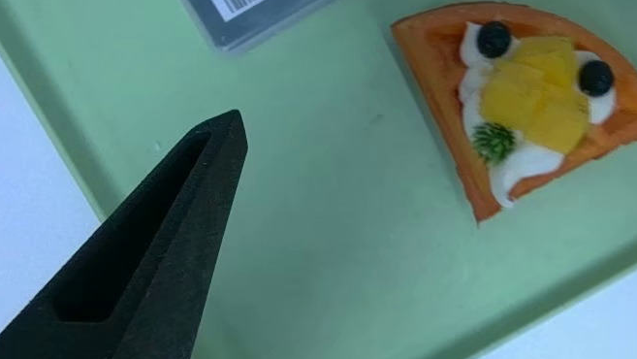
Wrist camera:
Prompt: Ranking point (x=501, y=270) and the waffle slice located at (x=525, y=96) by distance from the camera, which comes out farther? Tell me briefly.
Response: Point (x=501, y=270) is deeper.

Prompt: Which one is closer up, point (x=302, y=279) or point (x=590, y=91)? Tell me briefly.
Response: The nearer one is point (x=590, y=91).

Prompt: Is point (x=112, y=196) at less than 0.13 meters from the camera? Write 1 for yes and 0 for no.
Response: 0

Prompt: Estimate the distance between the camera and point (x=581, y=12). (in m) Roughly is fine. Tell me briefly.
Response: 0.25 meters from the camera.

